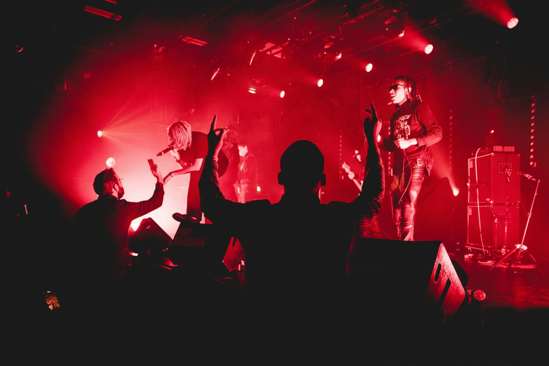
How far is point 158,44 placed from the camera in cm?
857

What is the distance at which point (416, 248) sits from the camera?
1825mm

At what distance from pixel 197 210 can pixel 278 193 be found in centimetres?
644

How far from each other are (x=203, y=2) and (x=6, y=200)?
5.08 m

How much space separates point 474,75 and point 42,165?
9.27 metres

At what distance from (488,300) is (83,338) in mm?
3597

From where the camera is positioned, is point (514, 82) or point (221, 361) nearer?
point (221, 361)

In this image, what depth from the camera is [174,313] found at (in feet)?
9.40

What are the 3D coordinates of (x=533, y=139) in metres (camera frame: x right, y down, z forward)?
(4.95, -0.84, 6.60)

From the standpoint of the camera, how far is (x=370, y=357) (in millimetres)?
1580

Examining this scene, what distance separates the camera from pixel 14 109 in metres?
7.20

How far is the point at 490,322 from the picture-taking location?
8.45ft

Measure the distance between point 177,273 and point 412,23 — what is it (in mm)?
6473

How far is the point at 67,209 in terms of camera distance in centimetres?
768

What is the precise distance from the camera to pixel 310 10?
6.80 meters

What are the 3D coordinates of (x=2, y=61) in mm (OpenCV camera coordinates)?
(-5429, -2427, 6895)

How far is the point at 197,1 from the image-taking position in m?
6.93

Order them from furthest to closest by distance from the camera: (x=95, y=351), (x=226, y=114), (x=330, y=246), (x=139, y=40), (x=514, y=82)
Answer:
(x=226, y=114) → (x=139, y=40) → (x=514, y=82) → (x=95, y=351) → (x=330, y=246)

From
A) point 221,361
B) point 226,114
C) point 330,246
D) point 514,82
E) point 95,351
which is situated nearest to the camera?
point 330,246

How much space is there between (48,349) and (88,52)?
24.1ft

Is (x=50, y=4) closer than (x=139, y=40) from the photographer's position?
Yes

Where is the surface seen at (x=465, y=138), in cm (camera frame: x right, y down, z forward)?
(393, -91, 709)

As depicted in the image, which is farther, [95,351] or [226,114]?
[226,114]
